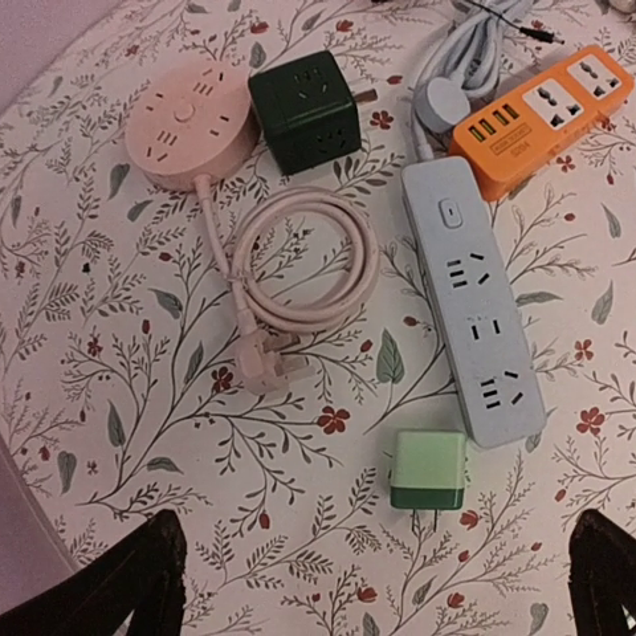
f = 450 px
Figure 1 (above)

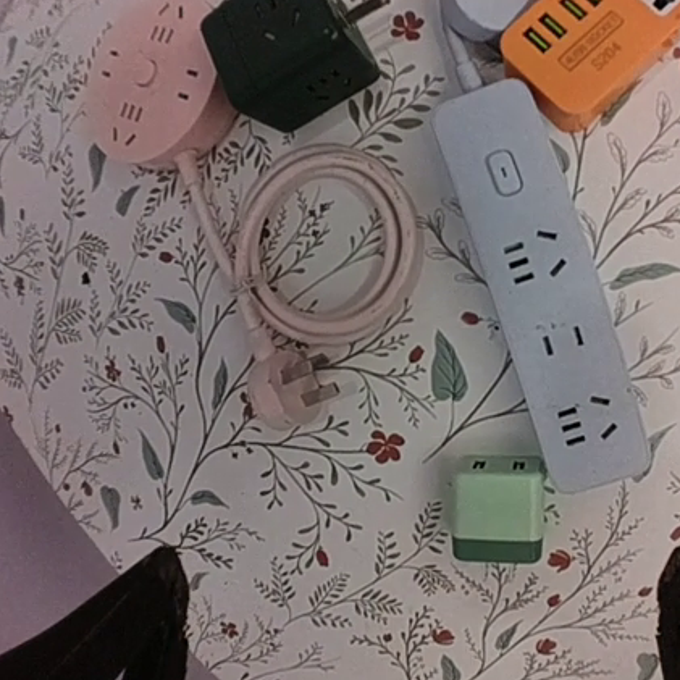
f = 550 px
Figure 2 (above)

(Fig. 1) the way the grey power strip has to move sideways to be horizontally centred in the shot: left.
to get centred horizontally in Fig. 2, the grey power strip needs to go left.
